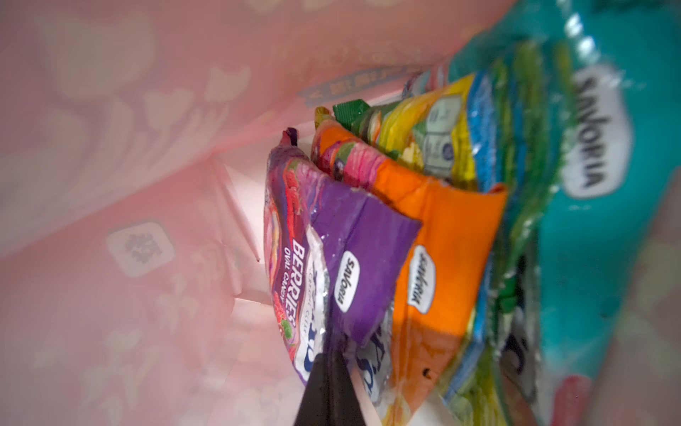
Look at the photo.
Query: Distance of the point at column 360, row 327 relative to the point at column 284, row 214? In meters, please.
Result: ~0.059m
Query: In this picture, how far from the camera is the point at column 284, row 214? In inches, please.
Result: It's roughly 4.5in from the lens.
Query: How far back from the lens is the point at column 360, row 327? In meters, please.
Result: Estimated at 0.083m.
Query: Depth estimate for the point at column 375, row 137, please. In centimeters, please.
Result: Roughly 10.2cm from the viewpoint.
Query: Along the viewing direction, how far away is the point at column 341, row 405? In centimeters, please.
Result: It's roughly 6.7cm from the lens.
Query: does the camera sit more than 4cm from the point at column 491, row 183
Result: yes
